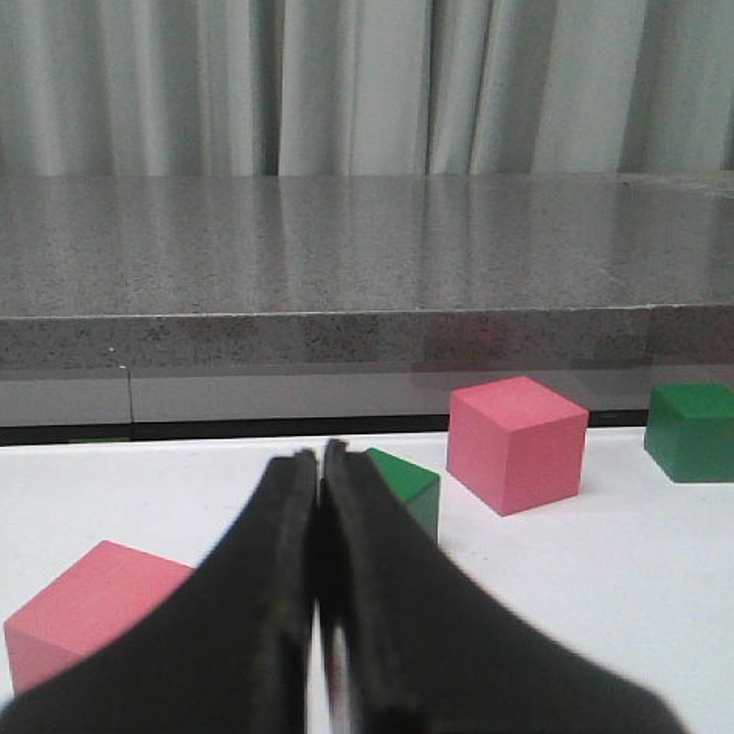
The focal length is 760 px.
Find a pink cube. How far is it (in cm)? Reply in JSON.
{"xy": [519, 435], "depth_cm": 45.4}
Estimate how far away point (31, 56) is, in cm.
103.8
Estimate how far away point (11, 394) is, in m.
0.553
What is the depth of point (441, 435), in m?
0.570
